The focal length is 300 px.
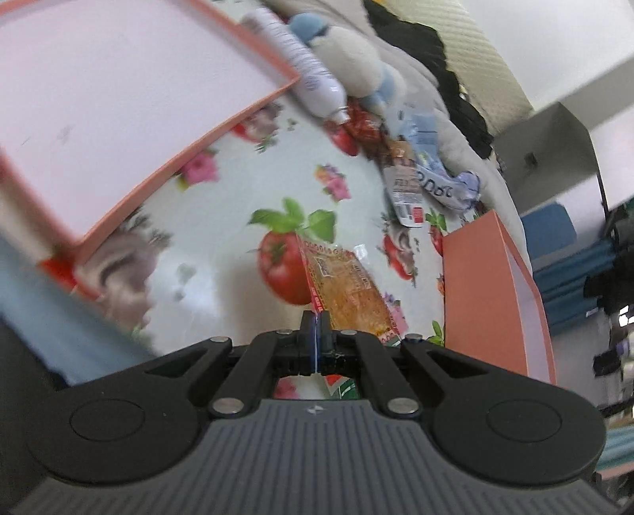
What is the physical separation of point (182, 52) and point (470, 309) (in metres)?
0.504

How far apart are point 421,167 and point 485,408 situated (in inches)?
20.69

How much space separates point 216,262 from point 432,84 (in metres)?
0.813

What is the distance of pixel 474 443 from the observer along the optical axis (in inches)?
1.70

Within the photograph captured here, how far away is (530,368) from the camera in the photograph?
1.548ft

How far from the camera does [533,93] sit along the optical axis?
1492mm

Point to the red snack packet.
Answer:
[349, 289]

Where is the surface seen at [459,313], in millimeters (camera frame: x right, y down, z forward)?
(209, 95, 393)

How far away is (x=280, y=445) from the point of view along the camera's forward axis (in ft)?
0.156

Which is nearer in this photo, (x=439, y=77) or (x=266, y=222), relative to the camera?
(x=266, y=222)

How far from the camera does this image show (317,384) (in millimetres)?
217

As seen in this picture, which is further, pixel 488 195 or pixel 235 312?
pixel 488 195

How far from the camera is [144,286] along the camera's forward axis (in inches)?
6.31

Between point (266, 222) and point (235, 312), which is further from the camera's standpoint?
point (266, 222)

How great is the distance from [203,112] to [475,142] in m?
0.858

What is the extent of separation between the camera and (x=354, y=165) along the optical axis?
0.410 metres

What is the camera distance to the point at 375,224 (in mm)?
383

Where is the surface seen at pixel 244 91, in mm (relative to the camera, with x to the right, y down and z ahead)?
(-85, -187, 309)
